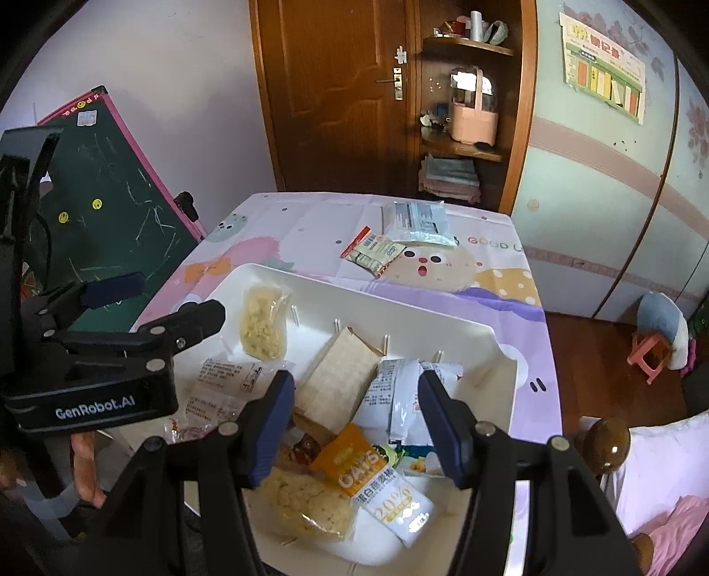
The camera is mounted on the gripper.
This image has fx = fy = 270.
- For this image, is the camera closer to the spot at <203, 224> or not, when compared with the spot at <479, 259>?
[A] No
[B] Yes
- [A] No
- Determine whether the spot at <389, 416> or the spot at <456, 132> is closer to the camera.
[A] the spot at <456, 132>
[B] the spot at <389, 416>
- [B] the spot at <389, 416>
- Let me know whether the spot at <206, 168> is farther from the camera than 30 inches.
[A] Yes
[B] No
- [A] Yes
